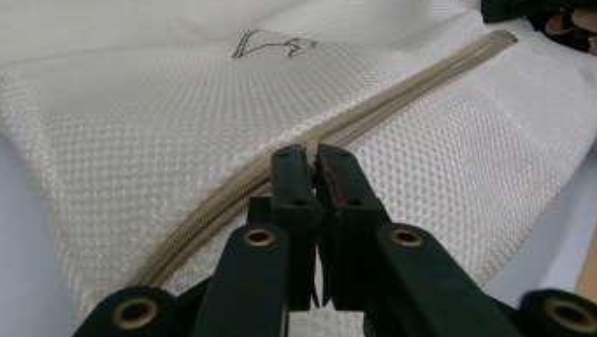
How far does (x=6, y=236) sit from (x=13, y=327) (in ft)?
0.153

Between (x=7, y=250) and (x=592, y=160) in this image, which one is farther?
(x=592, y=160)

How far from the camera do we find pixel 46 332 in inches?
6.30

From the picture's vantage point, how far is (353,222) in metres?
0.084

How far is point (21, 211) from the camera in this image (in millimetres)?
189

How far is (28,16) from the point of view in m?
0.285

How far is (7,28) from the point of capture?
0.882 ft

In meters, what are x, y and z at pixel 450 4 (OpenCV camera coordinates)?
(0.134, -0.146, 0.342)

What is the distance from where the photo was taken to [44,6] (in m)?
0.298

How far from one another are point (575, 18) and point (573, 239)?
182mm

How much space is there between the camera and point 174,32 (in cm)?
32.2

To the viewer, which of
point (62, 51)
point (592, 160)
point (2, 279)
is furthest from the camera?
point (592, 160)

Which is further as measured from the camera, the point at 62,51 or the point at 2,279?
the point at 62,51

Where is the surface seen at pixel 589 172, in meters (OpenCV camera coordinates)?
(0.271, 0.004, 0.374)

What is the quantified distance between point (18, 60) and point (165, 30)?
4.56 inches

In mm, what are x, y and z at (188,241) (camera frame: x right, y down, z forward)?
(-41, 27, 140)

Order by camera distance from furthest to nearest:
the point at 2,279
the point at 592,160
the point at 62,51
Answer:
the point at 592,160, the point at 62,51, the point at 2,279

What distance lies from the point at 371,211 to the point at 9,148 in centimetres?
22.4

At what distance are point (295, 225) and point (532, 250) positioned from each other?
27.2 centimetres

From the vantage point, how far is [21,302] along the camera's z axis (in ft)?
0.539

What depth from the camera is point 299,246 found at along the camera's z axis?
0.276 ft

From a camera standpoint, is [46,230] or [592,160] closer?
[46,230]
